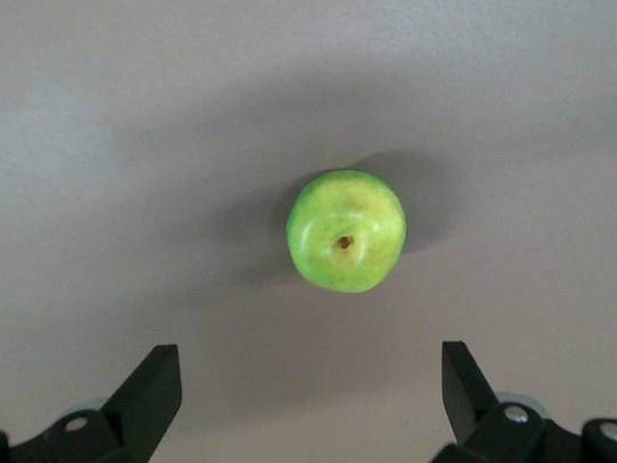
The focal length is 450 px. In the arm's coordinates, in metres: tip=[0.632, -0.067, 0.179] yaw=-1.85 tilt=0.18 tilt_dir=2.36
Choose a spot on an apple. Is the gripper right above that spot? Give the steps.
Apple: pixel (345, 229)
Going straight down, the gripper lands at: (338, 230)
Error right in the picture: about 0.004 m
Error up in the picture: about 0.000 m
Picture right, in the arm's axes = (cos(yaw), sin(yaw)) = (cos(-1.85), sin(-1.85)) = (-0.276, -0.961)
Picture up, in the arm's axes = (-sin(yaw), cos(yaw)) = (0.961, -0.276)
Move = error right * picture right + error up * picture up = 0.004 * (-0.276, -0.961) + 0.000 * (0.961, -0.276) = (-0.001, -0.004) m
Goal = tip + move = (0.632, -0.067) + (-0.001, -0.004) = (0.631, -0.071) m
Length of the move = sqrt((-0.001)^2 + (-0.004)^2) = 0.004 m
Lined up (within 0.02 m)? 0.004 < 0.02, so yes
